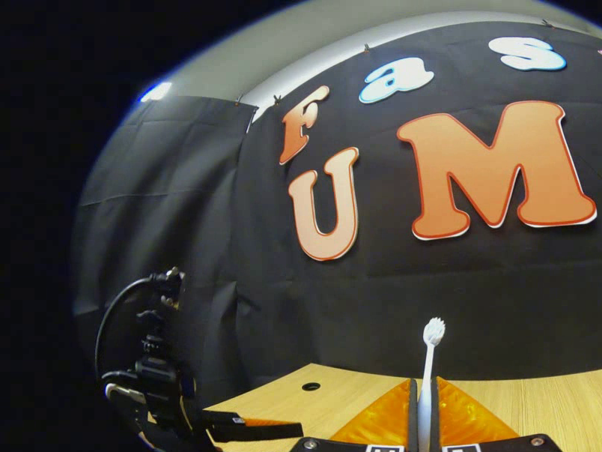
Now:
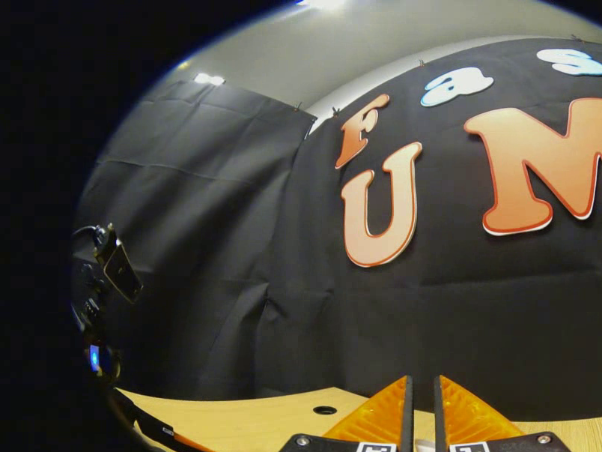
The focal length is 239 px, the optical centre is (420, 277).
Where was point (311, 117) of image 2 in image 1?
[252, 107]
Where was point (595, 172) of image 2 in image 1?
[512, 185]
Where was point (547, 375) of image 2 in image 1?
[471, 343]
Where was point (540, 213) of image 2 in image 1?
[459, 222]
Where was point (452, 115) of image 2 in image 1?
[389, 115]
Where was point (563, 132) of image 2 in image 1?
[489, 142]
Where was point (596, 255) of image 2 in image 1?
[504, 257]
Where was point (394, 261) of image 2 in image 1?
[344, 257]
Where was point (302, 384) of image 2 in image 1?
[285, 365]
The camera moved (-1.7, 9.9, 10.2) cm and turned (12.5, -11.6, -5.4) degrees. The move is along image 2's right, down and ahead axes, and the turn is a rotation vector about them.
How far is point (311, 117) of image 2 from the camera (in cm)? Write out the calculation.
In image 1: (252, 107)
Lens distortion: too large to triangulate
Depth ≈ 87.5 cm
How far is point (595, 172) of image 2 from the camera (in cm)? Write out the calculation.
In image 1: (512, 185)
Lens distortion: too large to triangulate
Depth ≈ 26.3 cm
